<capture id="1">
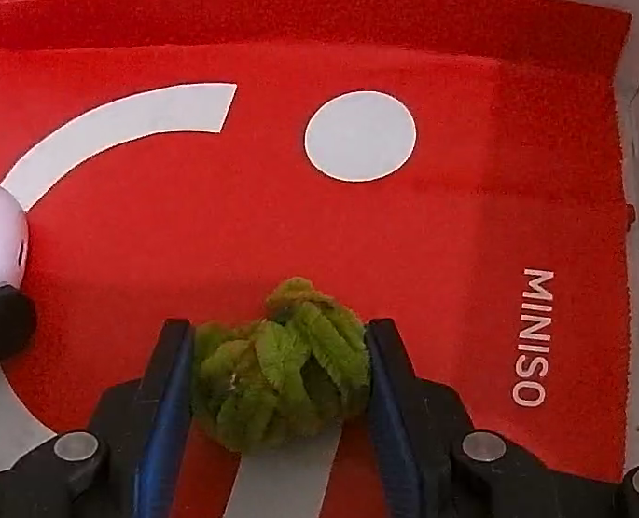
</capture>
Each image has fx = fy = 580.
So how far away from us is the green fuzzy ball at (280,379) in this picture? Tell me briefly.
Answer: Approximately 10.3 cm.
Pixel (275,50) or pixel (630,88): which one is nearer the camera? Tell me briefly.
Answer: It looks like pixel (630,88) is nearer.
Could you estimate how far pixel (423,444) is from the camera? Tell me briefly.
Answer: It's about 8.1 cm away.
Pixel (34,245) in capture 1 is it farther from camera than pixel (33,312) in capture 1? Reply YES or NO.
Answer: YES.
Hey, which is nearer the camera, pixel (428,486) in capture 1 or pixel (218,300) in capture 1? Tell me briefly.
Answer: Pixel (428,486) in capture 1 is in front.
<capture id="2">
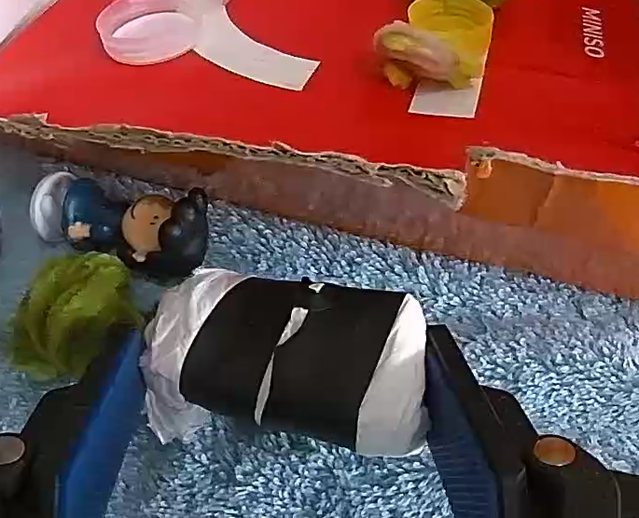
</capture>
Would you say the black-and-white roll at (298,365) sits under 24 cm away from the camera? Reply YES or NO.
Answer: YES.
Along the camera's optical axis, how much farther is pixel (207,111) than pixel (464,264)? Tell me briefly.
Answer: I'd say 2.9 cm.
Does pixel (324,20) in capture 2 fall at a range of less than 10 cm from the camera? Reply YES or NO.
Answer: NO.
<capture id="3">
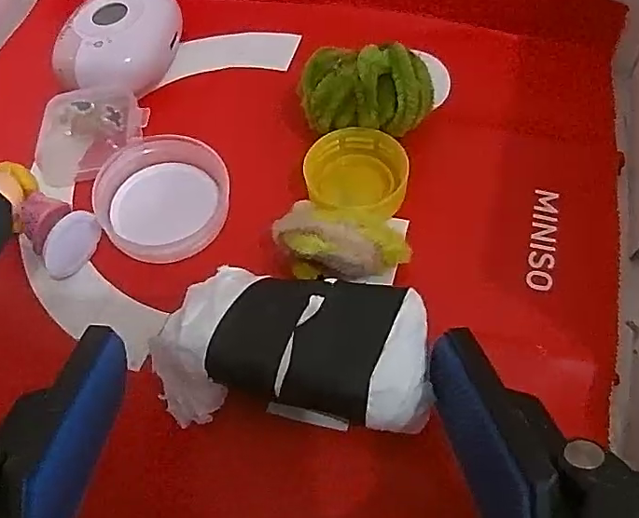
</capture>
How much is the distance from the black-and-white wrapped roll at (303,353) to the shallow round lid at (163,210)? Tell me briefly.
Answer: About 7.2 cm.
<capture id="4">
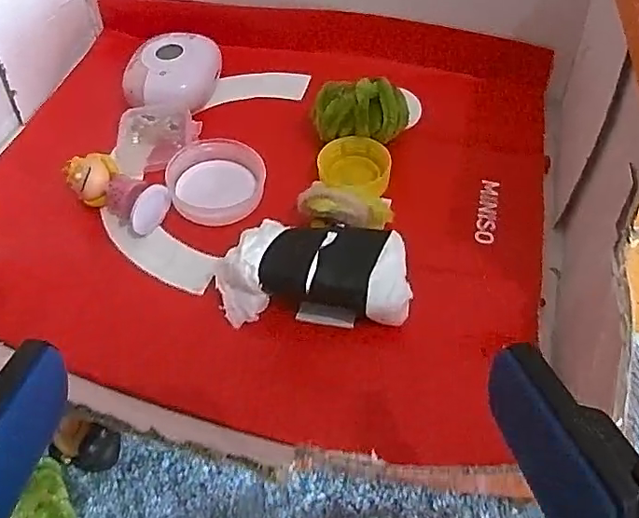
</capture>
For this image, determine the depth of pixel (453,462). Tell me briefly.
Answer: That's 16.2 cm.
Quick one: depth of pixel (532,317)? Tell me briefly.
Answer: Roughly 19.6 cm.
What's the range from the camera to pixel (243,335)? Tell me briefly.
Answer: Roughly 19.6 cm from the viewpoint.
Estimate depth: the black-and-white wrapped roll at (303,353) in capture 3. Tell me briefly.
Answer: Approximately 12.2 cm.
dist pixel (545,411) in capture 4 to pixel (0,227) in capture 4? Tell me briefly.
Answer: Estimated: 22.6 cm.
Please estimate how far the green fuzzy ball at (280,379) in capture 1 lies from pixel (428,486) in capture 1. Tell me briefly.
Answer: It comes to 3.8 cm.
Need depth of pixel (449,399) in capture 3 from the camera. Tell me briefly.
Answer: 10.7 cm, roughly.
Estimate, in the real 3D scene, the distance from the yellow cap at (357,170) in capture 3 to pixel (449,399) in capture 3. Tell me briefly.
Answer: 7.9 cm or so.
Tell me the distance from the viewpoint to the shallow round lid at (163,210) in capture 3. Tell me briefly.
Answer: Roughly 16.8 cm from the viewpoint.
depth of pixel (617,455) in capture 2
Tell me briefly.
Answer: The depth is 11.6 cm.
